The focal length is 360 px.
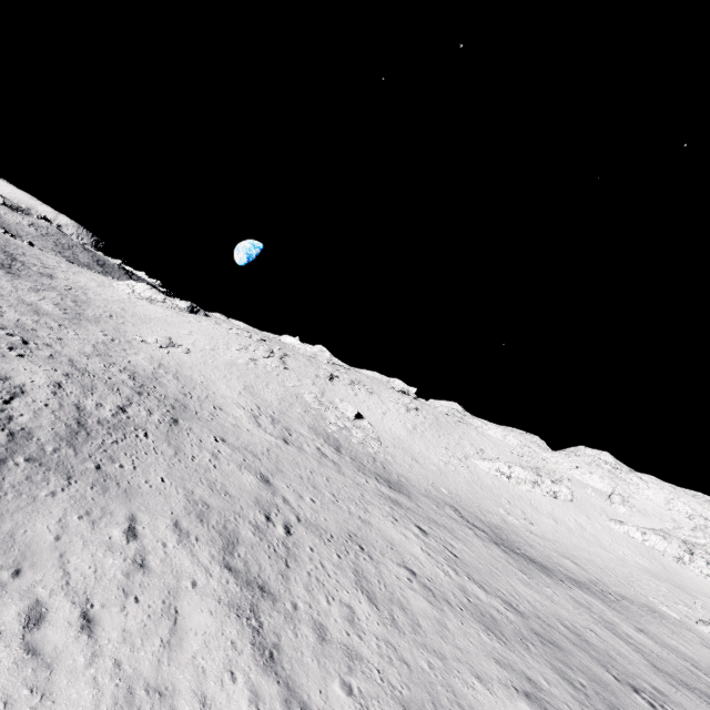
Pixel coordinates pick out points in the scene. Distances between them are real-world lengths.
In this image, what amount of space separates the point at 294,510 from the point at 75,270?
62639 millimetres

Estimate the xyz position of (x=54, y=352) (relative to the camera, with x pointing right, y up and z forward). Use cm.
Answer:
(-1903, 18, 2252)

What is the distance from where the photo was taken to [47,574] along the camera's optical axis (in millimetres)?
8742

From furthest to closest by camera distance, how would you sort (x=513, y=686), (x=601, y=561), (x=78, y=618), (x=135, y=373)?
(x=601, y=561), (x=135, y=373), (x=513, y=686), (x=78, y=618)

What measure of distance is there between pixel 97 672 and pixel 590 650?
19657 mm

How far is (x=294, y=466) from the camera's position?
73.8 ft

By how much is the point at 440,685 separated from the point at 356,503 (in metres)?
10.8

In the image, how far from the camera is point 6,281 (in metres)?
33.2

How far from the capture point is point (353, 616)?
12.2 m

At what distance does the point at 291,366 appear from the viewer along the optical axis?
155 ft

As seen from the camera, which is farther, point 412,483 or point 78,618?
point 412,483

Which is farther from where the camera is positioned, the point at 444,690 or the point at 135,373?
the point at 135,373

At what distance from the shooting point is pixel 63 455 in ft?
42.8

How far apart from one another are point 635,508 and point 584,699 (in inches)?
1788

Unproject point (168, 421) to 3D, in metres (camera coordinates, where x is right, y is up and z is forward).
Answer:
(-10.61, -3.74, 20.14)

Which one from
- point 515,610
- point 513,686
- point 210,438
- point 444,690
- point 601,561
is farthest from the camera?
point 601,561

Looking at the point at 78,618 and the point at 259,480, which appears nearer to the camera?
the point at 78,618

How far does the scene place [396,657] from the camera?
11.2 metres

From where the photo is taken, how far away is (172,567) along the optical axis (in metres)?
10.7

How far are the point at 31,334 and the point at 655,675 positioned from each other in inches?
1579

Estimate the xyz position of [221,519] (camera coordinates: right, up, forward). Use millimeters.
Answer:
(-5219, -6432, 13859)

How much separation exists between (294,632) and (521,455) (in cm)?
5034

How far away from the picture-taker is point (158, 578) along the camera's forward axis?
1010 centimetres
